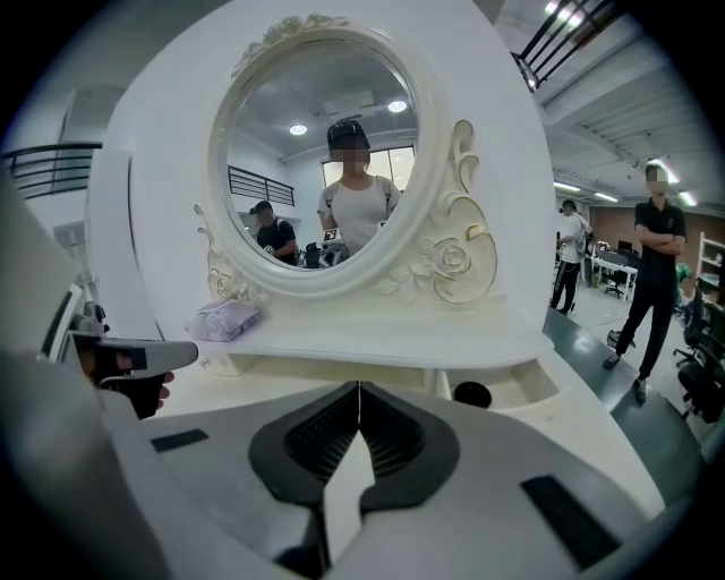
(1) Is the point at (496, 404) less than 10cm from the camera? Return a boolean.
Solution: false
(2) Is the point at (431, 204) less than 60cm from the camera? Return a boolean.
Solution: true
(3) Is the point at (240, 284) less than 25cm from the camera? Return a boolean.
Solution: false
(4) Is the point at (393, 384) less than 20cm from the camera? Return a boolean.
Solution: false
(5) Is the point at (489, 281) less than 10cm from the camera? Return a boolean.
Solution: false
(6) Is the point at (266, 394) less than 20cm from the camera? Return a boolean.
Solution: false
